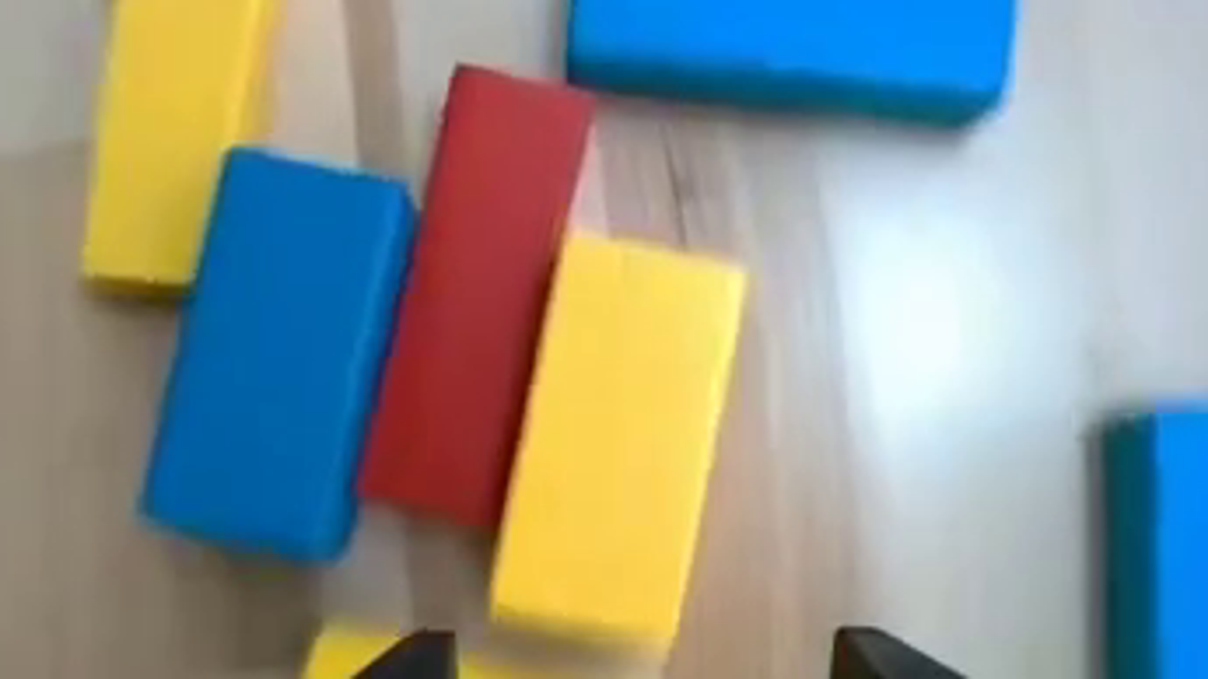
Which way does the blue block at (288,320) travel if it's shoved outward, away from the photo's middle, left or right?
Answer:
left
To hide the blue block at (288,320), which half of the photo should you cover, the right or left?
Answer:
left
